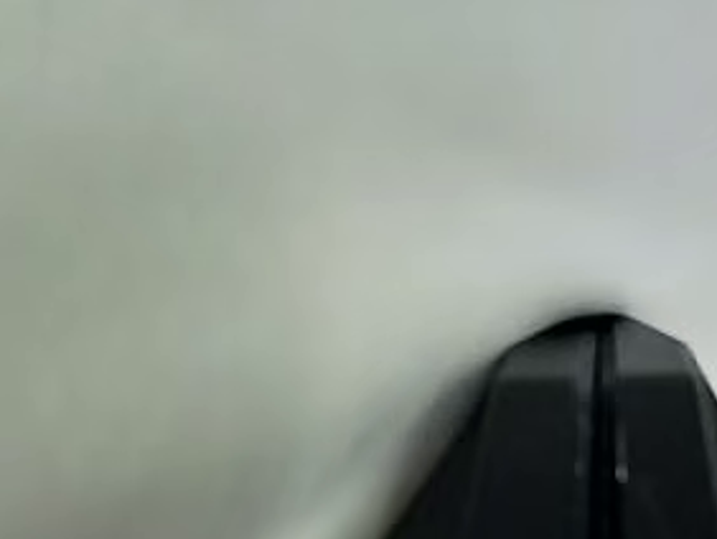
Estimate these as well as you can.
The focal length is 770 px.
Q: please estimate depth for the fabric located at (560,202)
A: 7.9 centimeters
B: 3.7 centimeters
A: A
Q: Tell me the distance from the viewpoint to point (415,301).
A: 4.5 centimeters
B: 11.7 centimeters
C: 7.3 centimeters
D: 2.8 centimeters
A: C
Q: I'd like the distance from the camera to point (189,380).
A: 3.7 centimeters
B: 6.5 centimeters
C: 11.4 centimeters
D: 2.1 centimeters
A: B
